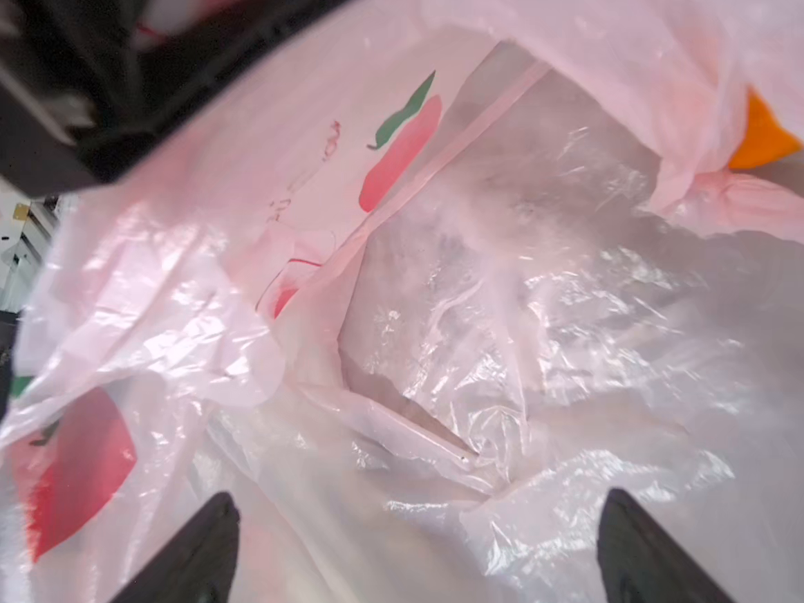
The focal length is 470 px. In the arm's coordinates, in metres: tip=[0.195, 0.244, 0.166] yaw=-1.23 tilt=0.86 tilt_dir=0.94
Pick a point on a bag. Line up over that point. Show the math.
Bag: at (440, 298)
Where the gripper would land: (589, 424)
Error right in the image ≈ -0.076 m
Error up in the image ≈ 0.060 m
Image right, in the arm's axes = (cos(yaw), sin(yaw)) = (cos(-1.23), sin(-1.23)) = (0.334, -0.942)
Image up, in the arm's axes = (-sin(yaw), cos(yaw)) = (0.942, 0.334)
Move = error right · image right + error up · image up = -0.076 · (0.334, -0.942) + 0.060 · (0.942, 0.334) = (0.031, 0.092) m
Target = tip + move = (0.195, 0.244) + (0.031, 0.092) = (0.226, 0.336) m
Length of the move = √(0.031² + 0.092²) = 0.097 m
Lined up to begin with (within 0.02 m)? 0.097 ≥ 0.02, so no
